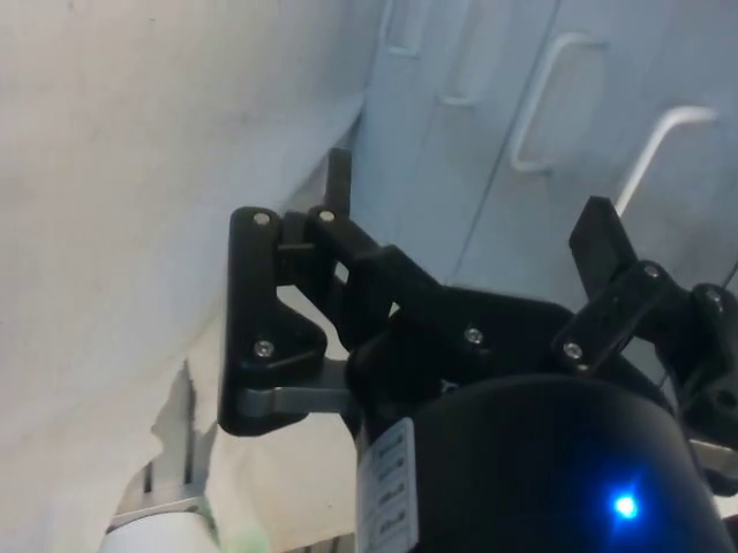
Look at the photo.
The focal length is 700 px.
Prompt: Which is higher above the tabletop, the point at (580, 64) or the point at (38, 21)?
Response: The point at (580, 64).

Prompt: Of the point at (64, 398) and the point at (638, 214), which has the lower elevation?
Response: The point at (64, 398).

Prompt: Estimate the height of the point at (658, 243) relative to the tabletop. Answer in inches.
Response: Approximately 11.6 in.

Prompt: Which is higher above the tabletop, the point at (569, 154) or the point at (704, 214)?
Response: The point at (704, 214).

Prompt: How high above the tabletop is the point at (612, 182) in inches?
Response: Approximately 10.1 in.

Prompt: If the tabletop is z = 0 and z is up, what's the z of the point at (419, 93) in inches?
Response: Approximately 3.1 in.

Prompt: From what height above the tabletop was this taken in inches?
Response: Approximately 17.9 in.

